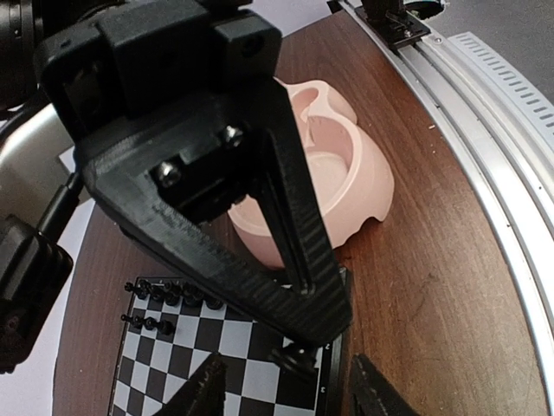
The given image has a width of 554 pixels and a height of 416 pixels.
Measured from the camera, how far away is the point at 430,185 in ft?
0.751

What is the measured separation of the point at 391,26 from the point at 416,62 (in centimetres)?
9.5

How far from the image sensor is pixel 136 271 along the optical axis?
38.2cm

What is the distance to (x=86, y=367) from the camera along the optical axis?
34.3 centimetres

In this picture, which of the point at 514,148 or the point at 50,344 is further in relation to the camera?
the point at 50,344

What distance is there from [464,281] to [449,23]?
1.219 ft

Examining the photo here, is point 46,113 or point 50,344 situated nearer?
point 46,113

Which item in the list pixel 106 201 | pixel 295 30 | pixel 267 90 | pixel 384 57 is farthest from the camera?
pixel 295 30

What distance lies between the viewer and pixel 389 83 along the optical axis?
0.317 meters

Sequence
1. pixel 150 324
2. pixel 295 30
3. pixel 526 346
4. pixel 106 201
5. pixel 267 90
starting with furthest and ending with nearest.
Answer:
pixel 295 30 → pixel 150 324 → pixel 526 346 → pixel 267 90 → pixel 106 201

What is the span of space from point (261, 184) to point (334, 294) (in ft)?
0.137

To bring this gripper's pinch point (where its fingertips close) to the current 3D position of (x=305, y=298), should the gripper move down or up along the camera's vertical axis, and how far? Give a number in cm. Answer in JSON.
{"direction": "up", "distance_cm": 3.1}

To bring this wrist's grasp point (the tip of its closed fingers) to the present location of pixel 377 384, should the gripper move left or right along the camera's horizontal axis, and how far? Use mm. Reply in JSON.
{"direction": "right", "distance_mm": 25}

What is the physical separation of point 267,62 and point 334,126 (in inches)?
7.36

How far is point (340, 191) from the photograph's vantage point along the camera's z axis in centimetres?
21.3

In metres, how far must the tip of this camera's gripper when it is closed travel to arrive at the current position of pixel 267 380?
0.129

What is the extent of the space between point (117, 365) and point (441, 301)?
0.358 m

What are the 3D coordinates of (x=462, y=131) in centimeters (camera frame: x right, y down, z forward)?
(16.8, -8.1, 23.4)

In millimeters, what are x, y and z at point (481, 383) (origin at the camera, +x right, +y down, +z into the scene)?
(128, 109, 140)

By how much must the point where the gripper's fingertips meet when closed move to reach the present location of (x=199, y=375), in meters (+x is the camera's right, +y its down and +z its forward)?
(-0.026, -0.006, -0.019)

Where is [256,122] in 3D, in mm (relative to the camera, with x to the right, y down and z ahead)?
(-8, -27, 81)

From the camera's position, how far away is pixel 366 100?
321 mm

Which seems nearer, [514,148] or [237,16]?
[237,16]

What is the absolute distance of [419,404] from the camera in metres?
0.154

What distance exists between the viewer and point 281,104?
0.085m

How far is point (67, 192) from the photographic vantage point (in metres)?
0.078

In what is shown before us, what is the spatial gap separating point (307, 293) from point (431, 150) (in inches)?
8.96
